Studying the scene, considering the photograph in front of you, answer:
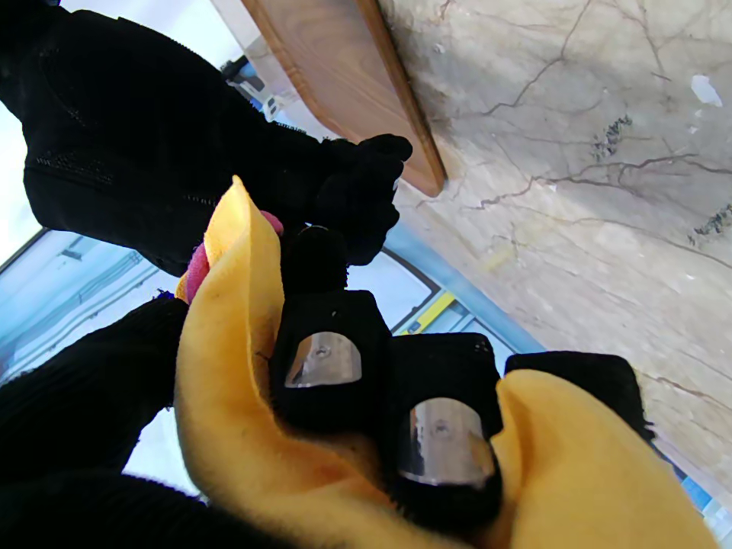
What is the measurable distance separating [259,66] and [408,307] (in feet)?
1.714

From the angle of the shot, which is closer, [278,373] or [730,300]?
[278,373]

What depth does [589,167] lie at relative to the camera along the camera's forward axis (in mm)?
210

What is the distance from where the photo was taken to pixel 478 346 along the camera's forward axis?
0.079 metres

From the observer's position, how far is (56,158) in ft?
0.438

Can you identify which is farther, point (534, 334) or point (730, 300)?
point (534, 334)

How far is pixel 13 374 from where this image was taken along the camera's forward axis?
0.800m

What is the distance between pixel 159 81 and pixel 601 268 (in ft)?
0.851

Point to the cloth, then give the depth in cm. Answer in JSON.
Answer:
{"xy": [229, 397], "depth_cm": 6.9}

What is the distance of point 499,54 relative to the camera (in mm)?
208

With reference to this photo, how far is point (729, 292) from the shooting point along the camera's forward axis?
186mm

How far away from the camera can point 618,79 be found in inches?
6.37

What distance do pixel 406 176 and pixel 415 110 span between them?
113 mm

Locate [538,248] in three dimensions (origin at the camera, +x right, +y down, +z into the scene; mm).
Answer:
(133, -20, 322)

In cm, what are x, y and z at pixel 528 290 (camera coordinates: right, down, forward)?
(15.8, 1.6, 40.6)

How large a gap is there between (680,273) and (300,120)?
2.302 feet

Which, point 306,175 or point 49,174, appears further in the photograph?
point 306,175

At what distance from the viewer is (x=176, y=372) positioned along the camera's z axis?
7.3cm
